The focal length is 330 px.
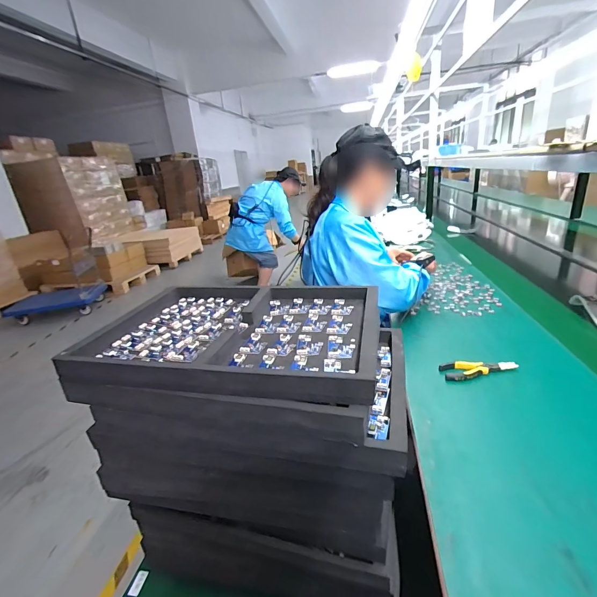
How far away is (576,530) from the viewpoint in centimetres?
41.8

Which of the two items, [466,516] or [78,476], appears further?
[78,476]

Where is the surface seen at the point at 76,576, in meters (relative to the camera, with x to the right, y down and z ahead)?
(-0.709, 0.887, 1.058)

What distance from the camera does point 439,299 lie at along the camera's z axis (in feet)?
3.555

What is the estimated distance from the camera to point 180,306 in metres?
0.640

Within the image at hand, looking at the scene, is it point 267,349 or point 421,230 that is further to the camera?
point 421,230

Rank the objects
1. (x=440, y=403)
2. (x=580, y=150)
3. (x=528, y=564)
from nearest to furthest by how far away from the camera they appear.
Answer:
(x=528, y=564) → (x=440, y=403) → (x=580, y=150)

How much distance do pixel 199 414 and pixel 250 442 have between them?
0.253 feet

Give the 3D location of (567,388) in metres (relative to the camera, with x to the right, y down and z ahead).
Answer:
(0.525, 0.176, 0.645)

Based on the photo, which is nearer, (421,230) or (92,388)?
(92,388)

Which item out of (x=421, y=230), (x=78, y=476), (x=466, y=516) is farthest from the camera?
(x=421, y=230)

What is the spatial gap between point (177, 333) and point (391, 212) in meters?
1.962

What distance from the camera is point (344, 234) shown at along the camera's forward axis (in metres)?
0.951

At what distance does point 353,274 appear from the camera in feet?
3.107

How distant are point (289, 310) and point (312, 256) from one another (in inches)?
18.65

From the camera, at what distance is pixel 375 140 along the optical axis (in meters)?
1.000

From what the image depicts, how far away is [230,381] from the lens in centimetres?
40.4

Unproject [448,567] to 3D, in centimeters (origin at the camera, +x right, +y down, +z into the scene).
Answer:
(18.0, 32.2, 39.6)

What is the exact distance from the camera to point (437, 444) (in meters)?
0.563

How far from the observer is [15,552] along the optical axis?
1126 mm

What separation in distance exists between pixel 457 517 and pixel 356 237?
68.0cm

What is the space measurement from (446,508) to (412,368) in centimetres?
31.8

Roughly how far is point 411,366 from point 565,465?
1.011 feet
